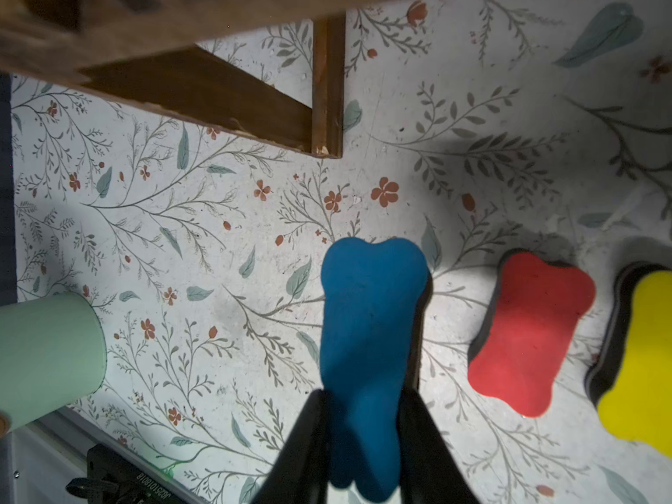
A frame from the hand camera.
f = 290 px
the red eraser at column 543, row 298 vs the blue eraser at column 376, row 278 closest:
blue eraser
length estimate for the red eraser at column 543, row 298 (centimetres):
7
